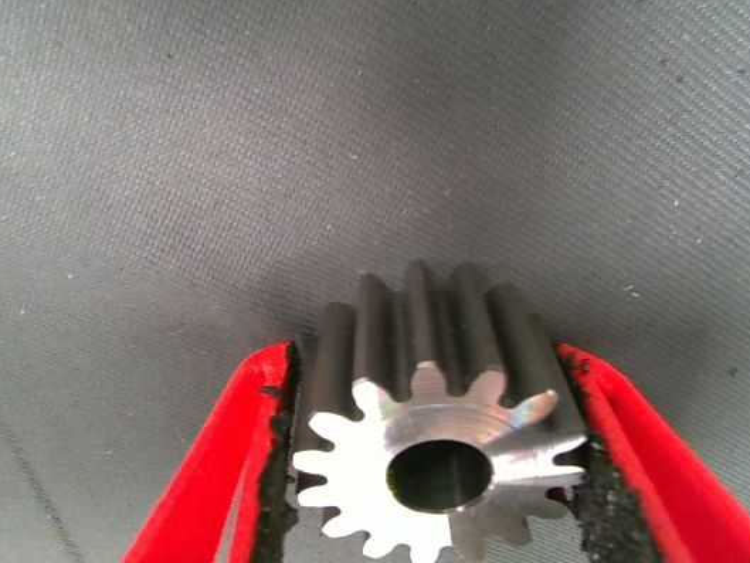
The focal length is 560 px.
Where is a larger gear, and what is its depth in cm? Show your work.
Pixel: (437, 420)
Edge pixels: (299, 406), (579, 421)
Size in pixels = sqrt((579 - 299)**2 + (421 - 406)**2) = 280 px
True size ~ 3.8 cm
Depth = focal length * true size / size in pixels = 560 * 3.8 / 280 = 7.6 cm
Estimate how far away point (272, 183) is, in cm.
8.3
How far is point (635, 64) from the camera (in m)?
0.07
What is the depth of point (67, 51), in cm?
7.4
